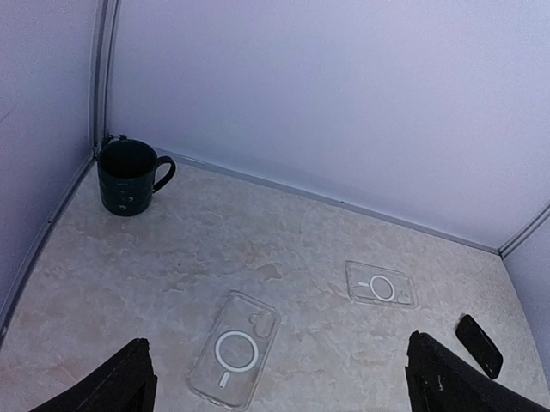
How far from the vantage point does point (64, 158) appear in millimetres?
421

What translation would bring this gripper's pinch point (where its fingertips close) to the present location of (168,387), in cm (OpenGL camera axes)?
(-12.3, -15.5, -19.4)

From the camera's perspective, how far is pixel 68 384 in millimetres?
240

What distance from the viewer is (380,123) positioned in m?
0.532

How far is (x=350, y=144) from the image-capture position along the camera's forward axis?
1.858 ft

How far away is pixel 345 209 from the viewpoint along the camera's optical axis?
0.650m

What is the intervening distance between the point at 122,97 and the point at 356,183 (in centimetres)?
50.1

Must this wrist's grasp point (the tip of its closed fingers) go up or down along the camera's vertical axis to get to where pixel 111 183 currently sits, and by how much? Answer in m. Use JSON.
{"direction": "up", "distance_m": 0.082}

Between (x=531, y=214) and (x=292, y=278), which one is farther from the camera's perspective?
(x=531, y=214)

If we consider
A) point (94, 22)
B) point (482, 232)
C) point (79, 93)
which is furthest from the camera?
point (482, 232)

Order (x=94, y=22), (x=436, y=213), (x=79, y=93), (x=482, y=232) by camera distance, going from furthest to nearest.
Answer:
(x=482, y=232) > (x=436, y=213) > (x=79, y=93) > (x=94, y=22)

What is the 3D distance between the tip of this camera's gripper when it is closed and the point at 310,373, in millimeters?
320

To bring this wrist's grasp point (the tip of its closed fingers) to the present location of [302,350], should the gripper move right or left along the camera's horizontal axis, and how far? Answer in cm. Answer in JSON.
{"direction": "right", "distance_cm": 3.5}

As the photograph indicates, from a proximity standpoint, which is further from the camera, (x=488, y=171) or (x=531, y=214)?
(x=531, y=214)

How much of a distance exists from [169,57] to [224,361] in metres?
0.465

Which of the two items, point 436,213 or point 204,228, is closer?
point 204,228

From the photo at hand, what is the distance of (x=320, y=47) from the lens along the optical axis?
1.432 feet

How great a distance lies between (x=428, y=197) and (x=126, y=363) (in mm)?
717

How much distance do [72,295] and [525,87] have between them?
0.863 m

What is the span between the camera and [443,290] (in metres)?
0.571

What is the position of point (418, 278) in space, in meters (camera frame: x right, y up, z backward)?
(0.294, -0.148, -0.566)

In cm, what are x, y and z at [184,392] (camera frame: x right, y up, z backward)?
(-10.5, -21.3, -29.1)

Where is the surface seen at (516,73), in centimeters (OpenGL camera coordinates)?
(47.7, 26.4, -42.7)

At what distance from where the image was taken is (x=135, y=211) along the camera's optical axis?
1.393ft

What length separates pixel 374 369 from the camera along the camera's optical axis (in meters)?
0.393

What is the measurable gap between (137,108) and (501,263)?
3.471 feet

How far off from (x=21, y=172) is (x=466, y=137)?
2.575 feet
